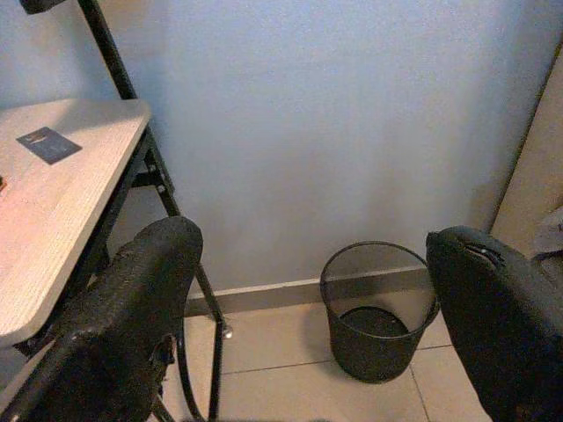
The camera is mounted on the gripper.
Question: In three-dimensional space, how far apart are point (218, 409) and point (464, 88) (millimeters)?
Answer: About 831 mm.

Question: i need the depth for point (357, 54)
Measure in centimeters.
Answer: About 60.5 cm.

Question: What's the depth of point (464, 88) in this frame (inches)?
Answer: About 25.7 in.

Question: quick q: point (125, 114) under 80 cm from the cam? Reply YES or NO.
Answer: YES.

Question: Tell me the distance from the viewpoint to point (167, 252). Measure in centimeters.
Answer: About 7.8 cm.

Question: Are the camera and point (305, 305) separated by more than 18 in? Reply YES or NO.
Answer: YES.

